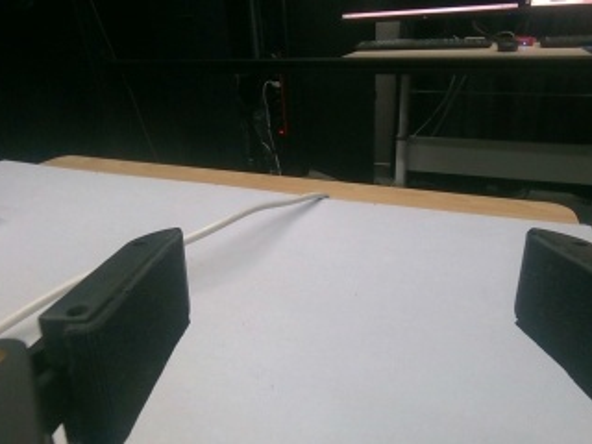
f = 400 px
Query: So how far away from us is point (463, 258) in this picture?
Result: 31.9 cm
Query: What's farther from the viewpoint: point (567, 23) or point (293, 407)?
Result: Point (567, 23)
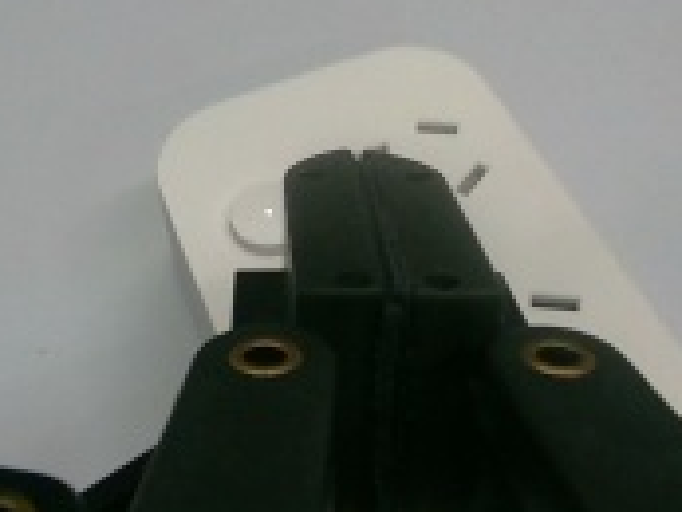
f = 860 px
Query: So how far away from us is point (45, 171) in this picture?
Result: 21.6 cm
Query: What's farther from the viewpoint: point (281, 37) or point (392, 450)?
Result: Point (281, 37)
